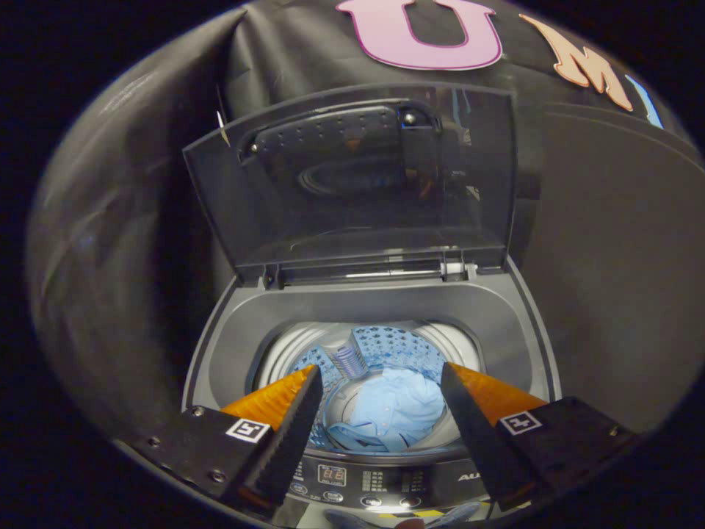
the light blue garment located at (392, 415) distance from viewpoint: 396 mm
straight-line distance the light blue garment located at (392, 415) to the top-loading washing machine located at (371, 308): 325 mm
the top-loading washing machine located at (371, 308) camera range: 270 mm
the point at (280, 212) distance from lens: 242 mm
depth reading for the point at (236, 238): 272 mm
